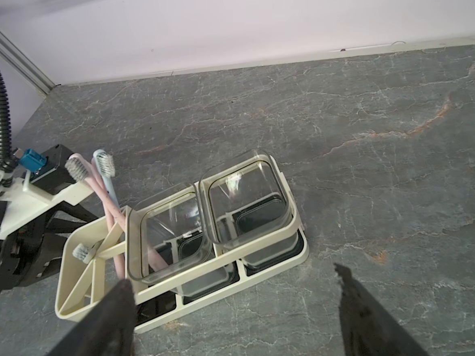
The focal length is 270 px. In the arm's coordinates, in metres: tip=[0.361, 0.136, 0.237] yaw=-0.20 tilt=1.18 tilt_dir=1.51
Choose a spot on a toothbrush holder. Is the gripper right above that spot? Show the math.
Toothbrush holder: at (79, 293)
Spot straight below the gripper: (312, 354)
Offset right in the image ≈ -0.200 m
Offset up in the image ≈ 0.038 m
Image right, in the arm's axes = (cos(yaw), sin(yaw)) = (cos(-0.20), sin(-0.20)) = (0.980, -0.199)
Image up, in the arm's axes = (-sin(yaw), cos(yaw)) = (0.199, 0.980)
Move = offset right · image right + offset up · image up = -0.200 · (0.980, -0.199) + 0.038 · (0.199, 0.980) = (-0.188, 0.077) m
New position = tip + move = (0.361, 0.136) + (-0.188, 0.077) = (0.173, 0.213) m
Distance to move = √((-0.188)² + 0.077²) = 0.203 m
Lined up (within 0.02 m)? 0.203 ≥ 0.02, so no
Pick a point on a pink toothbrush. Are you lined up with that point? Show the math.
Pink toothbrush: at (114, 211)
Spot straight below the gripper: (312, 354)
Offset right in the image ≈ -0.159 m
Offset up in the image ≈ 0.098 m
Image right, in the arm's axes = (cos(yaw), sin(yaw)) = (cos(-0.20), sin(-0.20)) = (0.980, -0.199)
Image up, in the arm's axes = (-sin(yaw), cos(yaw)) = (0.199, 0.980)
Move = offset right · image right + offset up · image up = -0.159 · (0.980, -0.199) + 0.098 · (0.199, 0.980) = (-0.136, 0.128) m
New position = tip + move = (0.361, 0.136) + (-0.136, 0.128) = (0.225, 0.264) m
Distance to move = √((-0.136)² + 0.128²) = 0.187 m
Lined up (within 0.02 m)? 0.187 ≥ 0.02, so no
